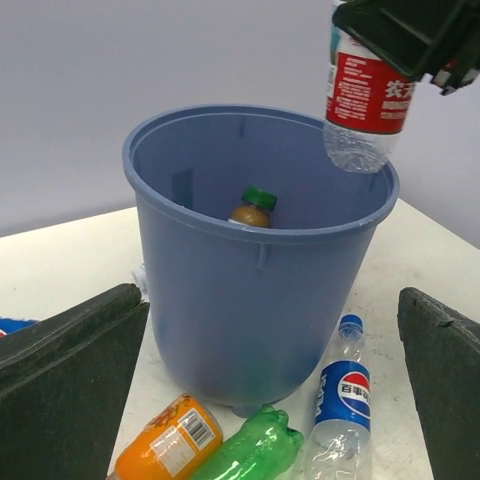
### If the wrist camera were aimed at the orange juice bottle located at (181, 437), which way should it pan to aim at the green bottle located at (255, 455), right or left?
right

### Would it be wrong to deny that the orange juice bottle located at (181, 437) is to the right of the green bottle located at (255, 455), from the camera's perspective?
no

